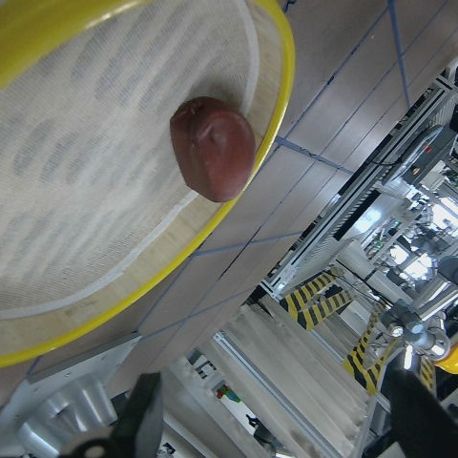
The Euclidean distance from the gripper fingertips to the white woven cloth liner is 6 inches.
